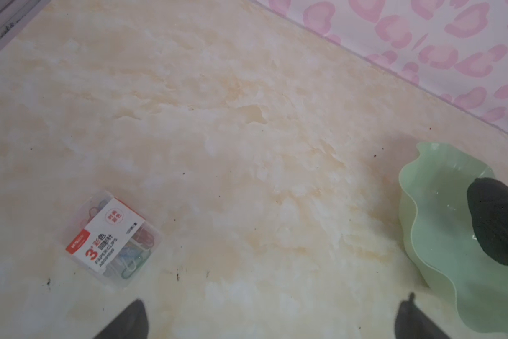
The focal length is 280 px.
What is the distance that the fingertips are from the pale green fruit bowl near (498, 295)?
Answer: 40.4cm
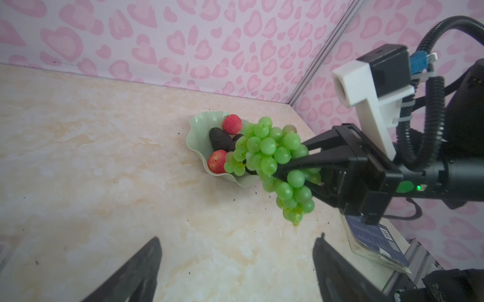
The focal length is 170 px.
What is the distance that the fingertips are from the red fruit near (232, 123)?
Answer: 37.8cm
